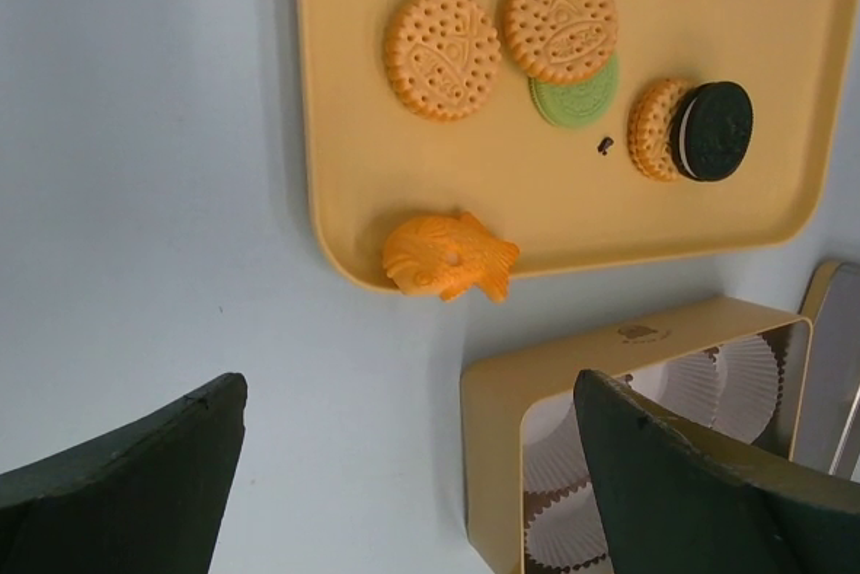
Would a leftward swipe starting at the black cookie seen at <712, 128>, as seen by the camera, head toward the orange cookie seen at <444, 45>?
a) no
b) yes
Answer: b)
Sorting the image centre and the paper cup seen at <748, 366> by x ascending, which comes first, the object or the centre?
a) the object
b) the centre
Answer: b)
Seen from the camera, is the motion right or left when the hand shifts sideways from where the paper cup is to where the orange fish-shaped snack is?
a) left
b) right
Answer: a)
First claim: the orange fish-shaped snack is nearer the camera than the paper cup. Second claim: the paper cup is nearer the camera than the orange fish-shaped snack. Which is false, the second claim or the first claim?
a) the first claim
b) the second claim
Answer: b)
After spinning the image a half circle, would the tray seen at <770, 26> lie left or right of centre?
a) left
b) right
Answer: a)
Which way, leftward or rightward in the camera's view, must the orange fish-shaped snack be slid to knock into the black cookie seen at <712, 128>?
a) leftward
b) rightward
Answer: b)
